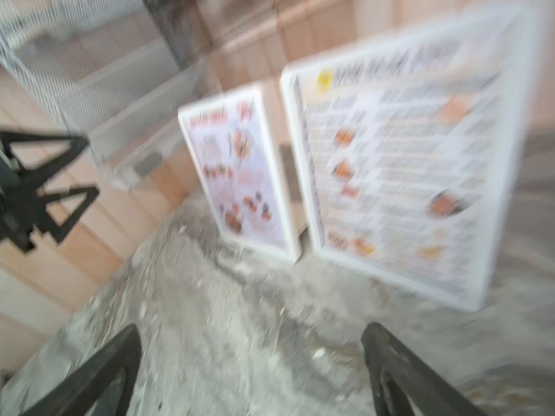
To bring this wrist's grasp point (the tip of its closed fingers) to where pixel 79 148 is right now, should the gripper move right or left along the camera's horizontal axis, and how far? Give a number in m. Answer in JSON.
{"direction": "left", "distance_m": 0.179}

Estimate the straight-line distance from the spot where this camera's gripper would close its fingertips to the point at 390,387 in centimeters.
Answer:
4.9

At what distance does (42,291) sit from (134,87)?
44.4cm

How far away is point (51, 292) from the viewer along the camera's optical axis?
1.498 feet

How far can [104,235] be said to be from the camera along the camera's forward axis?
1.709 feet

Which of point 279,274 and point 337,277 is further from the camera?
point 279,274

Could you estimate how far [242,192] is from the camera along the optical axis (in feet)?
1.136

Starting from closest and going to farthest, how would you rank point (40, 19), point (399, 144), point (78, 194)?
point (399, 144), point (78, 194), point (40, 19)

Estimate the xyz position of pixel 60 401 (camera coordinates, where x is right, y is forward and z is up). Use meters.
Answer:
(-0.061, 0.060, -0.051)

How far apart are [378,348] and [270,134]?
23.1 centimetres

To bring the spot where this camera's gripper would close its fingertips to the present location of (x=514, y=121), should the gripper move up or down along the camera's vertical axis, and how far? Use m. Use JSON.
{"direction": "up", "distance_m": 0.096}

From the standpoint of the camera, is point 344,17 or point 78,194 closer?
point 78,194

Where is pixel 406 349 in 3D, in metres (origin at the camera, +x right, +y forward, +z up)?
(0.040, 0.077, -0.041)

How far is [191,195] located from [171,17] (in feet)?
1.263

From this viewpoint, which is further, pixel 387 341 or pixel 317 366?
pixel 317 366

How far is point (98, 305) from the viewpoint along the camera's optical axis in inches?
17.46

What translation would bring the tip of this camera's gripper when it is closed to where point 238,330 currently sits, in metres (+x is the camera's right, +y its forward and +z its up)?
(-0.043, 0.202, -0.098)

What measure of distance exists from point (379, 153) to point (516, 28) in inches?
3.72

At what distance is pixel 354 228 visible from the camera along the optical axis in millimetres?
270

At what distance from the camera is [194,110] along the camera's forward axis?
32.7cm

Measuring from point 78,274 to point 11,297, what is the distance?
0.109 metres

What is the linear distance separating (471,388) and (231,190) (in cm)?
31.7

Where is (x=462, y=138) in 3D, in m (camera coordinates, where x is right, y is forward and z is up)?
(0.123, 0.167, 0.043)

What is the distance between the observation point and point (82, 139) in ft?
0.667

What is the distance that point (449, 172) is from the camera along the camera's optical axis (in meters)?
0.182

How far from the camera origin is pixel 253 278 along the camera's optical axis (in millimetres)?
348

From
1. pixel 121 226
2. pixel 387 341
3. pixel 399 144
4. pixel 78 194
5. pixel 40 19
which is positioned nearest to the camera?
pixel 387 341
